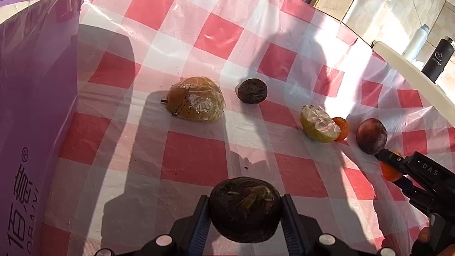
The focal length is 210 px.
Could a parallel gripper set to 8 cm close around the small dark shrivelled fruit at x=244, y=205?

yep

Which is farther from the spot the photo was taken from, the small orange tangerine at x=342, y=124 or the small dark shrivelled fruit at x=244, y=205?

the small orange tangerine

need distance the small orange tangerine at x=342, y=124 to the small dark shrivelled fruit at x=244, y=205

25.8 cm

